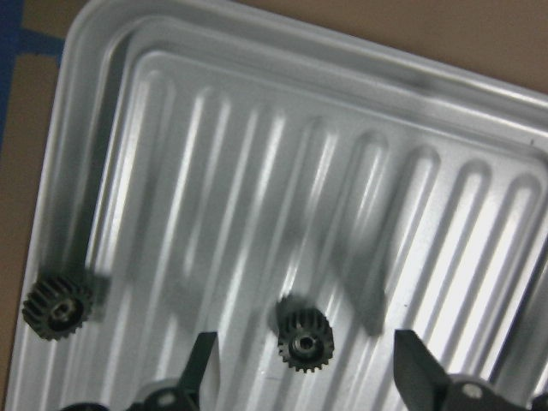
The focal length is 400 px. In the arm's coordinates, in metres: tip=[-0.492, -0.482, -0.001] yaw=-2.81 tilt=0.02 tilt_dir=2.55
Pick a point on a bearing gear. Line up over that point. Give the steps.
Bearing gear: pixel (57, 303)
Going straight down, the gripper lands at: (305, 348)
Offset right in the picture: about -0.090 m
Offset up in the picture: about 0.027 m
Picture right, in the arm's axes = (cos(yaw), sin(yaw)) = (cos(-2.81), sin(-2.81)) = (-0.946, -0.326)
Picture up, in the arm's axes = (-sin(yaw), cos(yaw)) = (0.326, -0.946)
Move = offset right * picture right + offset up * picture up = -0.090 * (-0.946, -0.326) + 0.027 * (0.326, -0.946) = (0.094, 0.004) m
Goal = tip + move = (-0.492, -0.482) + (0.094, 0.004) = (-0.398, -0.478) m
Distance to move = sqrt(0.094^2 + 0.004^2) = 0.094 m
Already lined up (within 0.02 m)? 0.094 >= 0.02, so no
